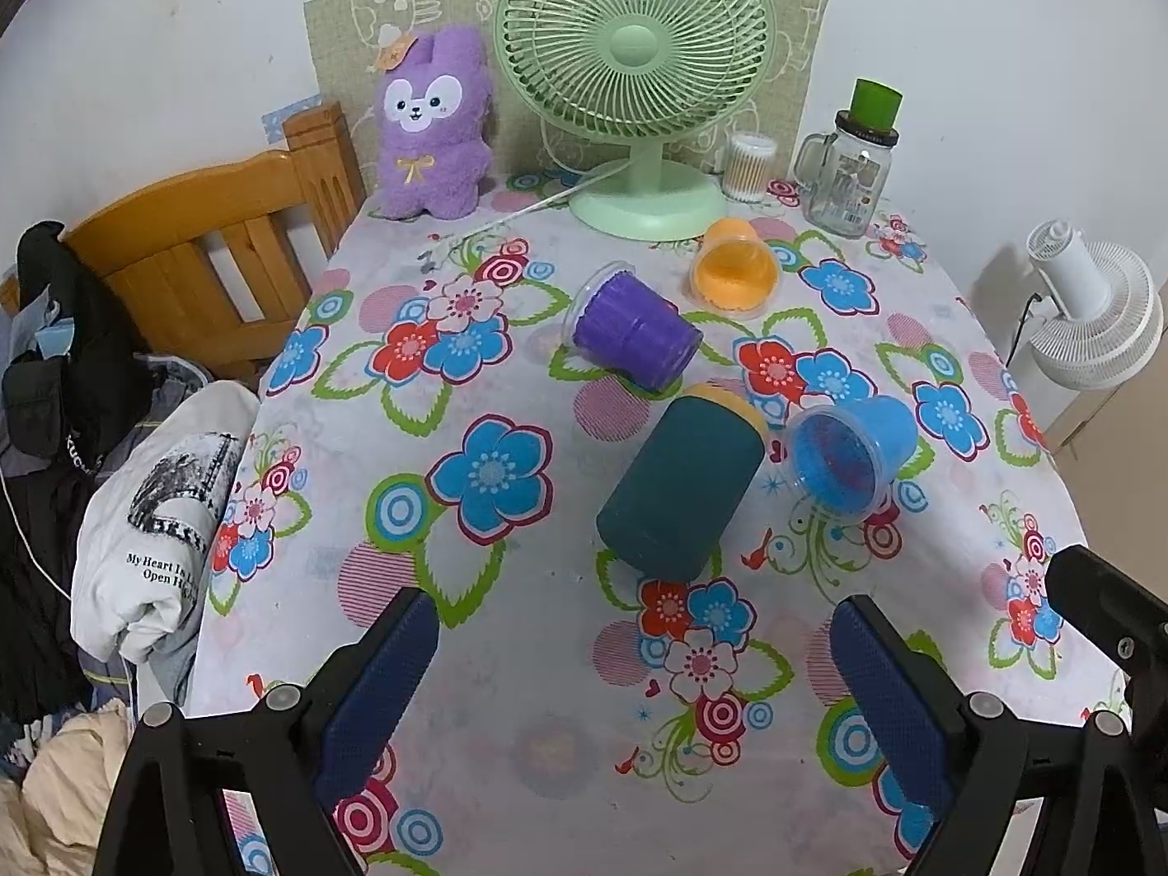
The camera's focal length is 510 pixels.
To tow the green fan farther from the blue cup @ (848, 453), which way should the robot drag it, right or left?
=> Left
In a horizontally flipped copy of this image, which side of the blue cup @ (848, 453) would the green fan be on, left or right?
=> Right
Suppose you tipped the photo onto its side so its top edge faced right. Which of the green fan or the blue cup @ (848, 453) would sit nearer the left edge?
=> The blue cup
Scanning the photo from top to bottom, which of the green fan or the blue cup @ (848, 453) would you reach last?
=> The blue cup
